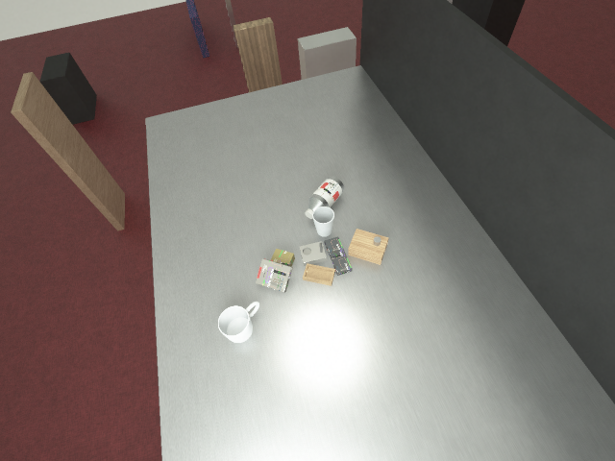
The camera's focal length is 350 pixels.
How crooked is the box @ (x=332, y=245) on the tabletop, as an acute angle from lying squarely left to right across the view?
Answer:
73 deg.
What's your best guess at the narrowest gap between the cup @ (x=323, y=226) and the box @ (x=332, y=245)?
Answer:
2.0 cm.
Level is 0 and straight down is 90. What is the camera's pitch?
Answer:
55 deg.
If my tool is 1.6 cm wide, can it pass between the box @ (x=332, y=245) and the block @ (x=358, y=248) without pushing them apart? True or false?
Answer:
False.
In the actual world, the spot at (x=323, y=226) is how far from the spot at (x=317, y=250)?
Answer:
7.3 cm.
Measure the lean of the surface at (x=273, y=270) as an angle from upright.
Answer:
60 deg.
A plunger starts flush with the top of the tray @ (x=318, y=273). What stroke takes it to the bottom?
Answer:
0.8 cm.
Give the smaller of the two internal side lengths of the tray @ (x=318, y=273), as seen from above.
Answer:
3.6 cm.
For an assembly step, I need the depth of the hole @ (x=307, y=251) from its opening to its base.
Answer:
1.0 cm.
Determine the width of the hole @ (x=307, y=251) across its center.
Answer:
2.6 cm.
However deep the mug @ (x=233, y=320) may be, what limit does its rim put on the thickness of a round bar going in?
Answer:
7.5 cm.
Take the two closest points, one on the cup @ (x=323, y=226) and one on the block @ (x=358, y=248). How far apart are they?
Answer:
7.0 cm.
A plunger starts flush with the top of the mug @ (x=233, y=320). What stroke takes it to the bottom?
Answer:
6.2 cm.
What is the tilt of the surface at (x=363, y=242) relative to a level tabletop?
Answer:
0 deg.
